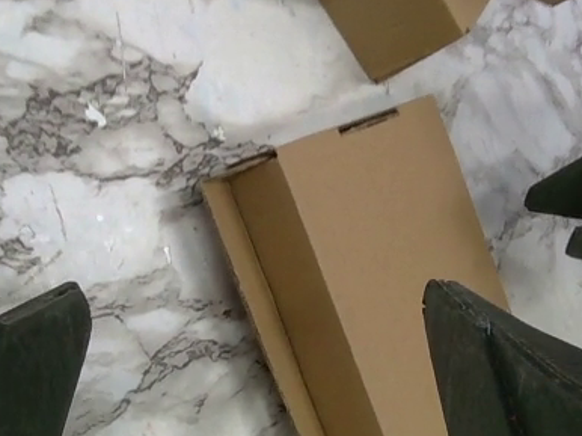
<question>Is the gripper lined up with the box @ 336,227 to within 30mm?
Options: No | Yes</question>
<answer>No</answer>
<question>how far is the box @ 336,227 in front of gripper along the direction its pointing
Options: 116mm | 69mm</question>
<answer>69mm</answer>
